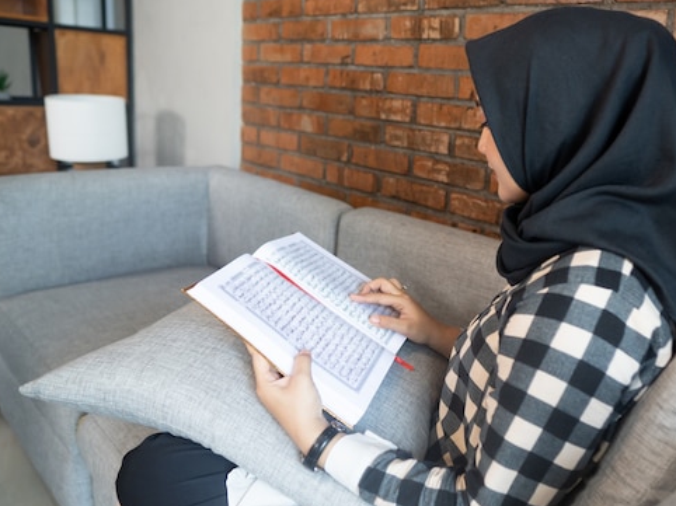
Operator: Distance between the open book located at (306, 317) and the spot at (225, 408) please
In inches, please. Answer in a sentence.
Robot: The open book located at (306, 317) and the spot at (225, 408) are 5.7 in apart.
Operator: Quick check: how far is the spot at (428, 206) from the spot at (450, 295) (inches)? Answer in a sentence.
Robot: The spot at (428, 206) and the spot at (450, 295) are 13.1 in apart.
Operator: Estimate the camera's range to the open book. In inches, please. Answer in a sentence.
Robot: From the lens, the open book is about 36.3 in away.
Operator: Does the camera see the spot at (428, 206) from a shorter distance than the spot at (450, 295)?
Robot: no
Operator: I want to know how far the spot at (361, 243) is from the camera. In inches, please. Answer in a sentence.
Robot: Relative to the camera, the spot at (361, 243) sits at a depth of 52.7 in.
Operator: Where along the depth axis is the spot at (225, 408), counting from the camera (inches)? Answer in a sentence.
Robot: The image puts the spot at (225, 408) at a depth of 33.0 in.
